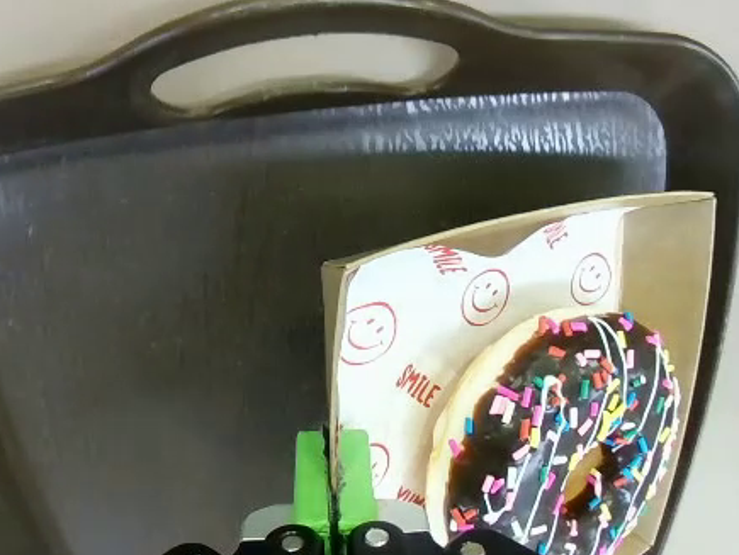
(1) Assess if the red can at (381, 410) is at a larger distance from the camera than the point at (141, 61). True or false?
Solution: I don't see the red can anywhere in the frame.
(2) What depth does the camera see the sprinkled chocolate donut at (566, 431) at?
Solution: Along the camera's viewing axis, the sprinkled chocolate donut at (566, 431) is 0.162 m out.
